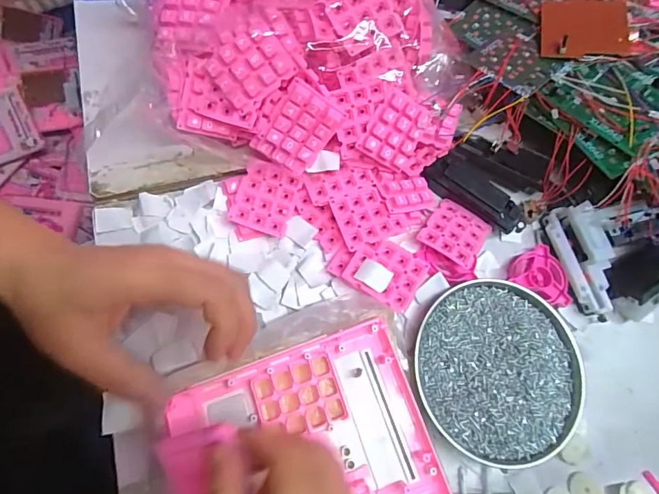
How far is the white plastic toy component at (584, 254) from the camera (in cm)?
37.9
